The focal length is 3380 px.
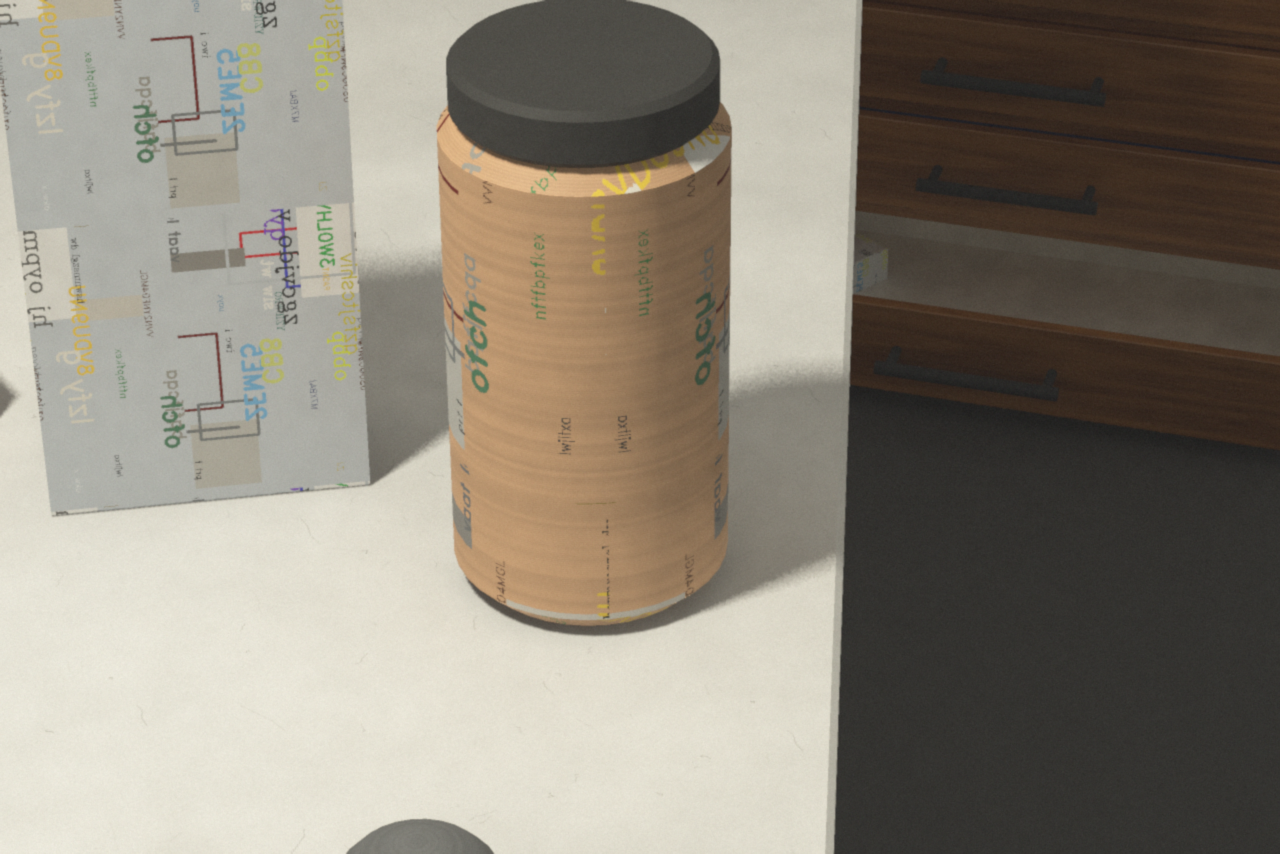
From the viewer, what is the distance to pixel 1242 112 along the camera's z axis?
2596 mm

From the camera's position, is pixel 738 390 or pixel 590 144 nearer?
pixel 590 144

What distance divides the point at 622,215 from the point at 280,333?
0.134 metres

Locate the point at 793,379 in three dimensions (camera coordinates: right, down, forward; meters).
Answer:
(0.044, -0.014, 0.969)

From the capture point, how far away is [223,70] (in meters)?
0.850

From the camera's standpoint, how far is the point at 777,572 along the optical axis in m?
0.887

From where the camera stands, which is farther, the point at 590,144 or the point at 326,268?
the point at 326,268

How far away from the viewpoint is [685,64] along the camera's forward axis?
0.808 m

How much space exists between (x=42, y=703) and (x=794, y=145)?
0.357 meters

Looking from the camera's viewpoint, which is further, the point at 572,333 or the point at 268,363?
the point at 268,363

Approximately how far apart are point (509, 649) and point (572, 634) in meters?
0.017

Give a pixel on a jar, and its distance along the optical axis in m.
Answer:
(587, 307), 0.810 m

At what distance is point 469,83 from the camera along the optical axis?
800 millimetres

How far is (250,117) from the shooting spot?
858 mm

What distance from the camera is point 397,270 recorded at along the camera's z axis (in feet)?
3.358

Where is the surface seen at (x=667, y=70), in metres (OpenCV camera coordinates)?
(0.007, -0.085, 0.805)

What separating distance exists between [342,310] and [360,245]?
5.78 inches

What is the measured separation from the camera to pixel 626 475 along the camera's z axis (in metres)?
0.837
